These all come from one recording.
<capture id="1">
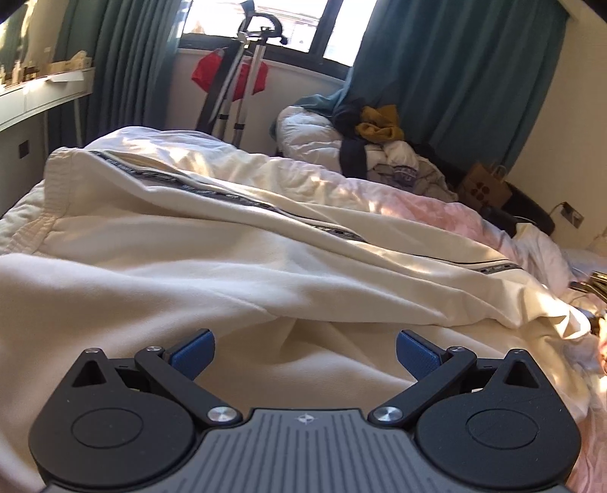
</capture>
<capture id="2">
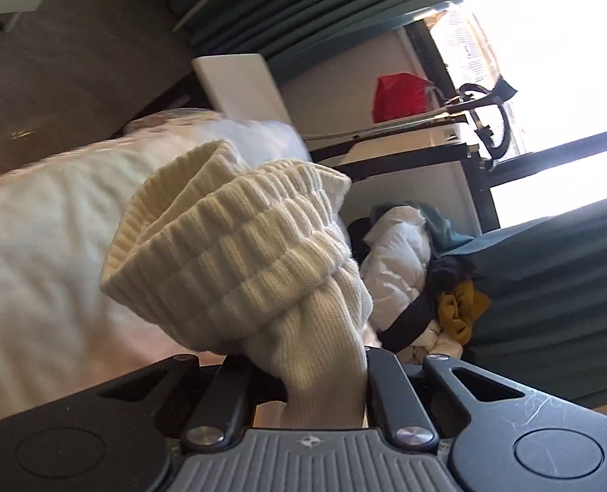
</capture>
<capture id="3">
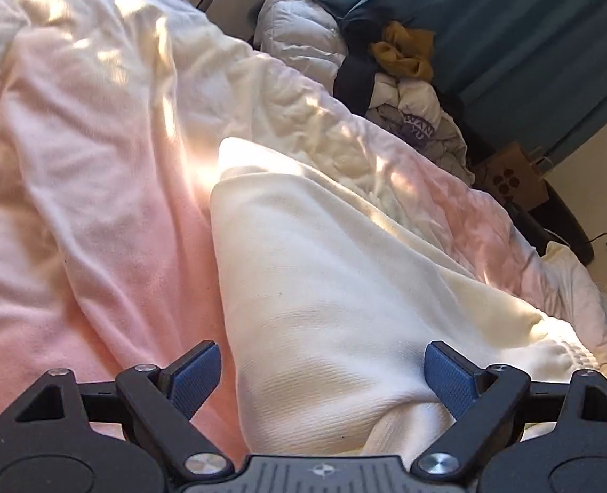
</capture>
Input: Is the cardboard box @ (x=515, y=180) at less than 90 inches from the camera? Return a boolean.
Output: True
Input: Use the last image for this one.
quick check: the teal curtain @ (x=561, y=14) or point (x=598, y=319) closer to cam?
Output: Point (x=598, y=319), by the look of it.
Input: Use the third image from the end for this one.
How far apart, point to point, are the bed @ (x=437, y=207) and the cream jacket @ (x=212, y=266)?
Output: About 22.1 inches apart.
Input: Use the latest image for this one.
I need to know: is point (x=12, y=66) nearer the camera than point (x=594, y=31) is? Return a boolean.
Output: True
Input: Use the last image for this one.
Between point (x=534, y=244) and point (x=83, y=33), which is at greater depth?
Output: Point (x=534, y=244), it's more distant.
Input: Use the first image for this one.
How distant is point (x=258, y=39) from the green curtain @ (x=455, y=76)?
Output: They're about 47.4 inches apart.
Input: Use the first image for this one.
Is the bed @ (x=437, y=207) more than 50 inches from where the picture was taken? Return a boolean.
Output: False
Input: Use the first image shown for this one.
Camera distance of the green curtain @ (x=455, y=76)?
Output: Its depth is about 50.5 inches.
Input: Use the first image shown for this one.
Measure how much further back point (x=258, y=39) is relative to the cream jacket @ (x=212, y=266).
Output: Estimated 27.1 inches.
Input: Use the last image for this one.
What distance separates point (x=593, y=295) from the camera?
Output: I'd estimate 31.3 inches.
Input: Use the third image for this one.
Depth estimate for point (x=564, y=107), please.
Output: Its depth is about 65.8 inches.
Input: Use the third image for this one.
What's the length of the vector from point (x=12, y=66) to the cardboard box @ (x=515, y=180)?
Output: They're about 73.6 inches apart.
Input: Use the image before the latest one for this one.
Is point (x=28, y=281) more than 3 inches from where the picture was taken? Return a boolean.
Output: True
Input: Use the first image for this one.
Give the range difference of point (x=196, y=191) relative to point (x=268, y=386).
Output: 5.1 inches behind.
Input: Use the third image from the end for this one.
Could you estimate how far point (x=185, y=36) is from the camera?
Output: Looks like 44.6 inches.
